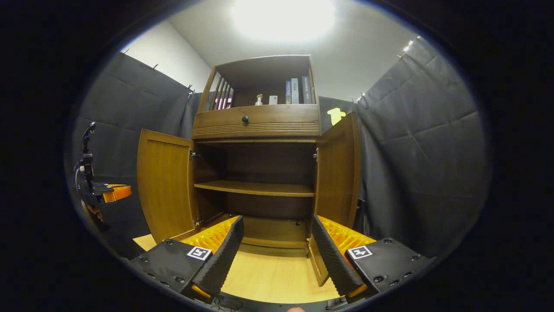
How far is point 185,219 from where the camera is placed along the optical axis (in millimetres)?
487

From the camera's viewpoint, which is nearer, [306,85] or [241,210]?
[306,85]

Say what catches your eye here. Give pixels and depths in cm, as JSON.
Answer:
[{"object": "small pale bottle", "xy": [259, 99], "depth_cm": 78.8}, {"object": "bottom board", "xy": [272, 234], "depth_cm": 63.0}, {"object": "shoe cabinet", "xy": [255, 121], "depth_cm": 52.3}]

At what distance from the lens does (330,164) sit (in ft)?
1.15

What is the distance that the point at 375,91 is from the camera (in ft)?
2.81

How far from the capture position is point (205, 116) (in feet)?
1.81

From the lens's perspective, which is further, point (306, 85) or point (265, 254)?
point (306, 85)

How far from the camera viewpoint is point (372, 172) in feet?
3.25

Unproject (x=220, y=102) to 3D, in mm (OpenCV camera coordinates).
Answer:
(-382, -420, 790)

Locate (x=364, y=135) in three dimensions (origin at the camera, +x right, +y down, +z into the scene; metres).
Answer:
(0.857, -0.266, 1.172)

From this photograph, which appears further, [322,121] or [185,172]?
[322,121]

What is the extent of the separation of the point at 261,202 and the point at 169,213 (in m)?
0.62

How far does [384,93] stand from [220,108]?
4.051ft

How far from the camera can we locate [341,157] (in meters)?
0.27

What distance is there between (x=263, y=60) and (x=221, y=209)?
1135mm

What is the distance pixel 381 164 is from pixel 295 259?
3.129ft

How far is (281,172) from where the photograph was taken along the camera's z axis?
35.36 inches

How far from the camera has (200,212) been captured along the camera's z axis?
0.60 meters
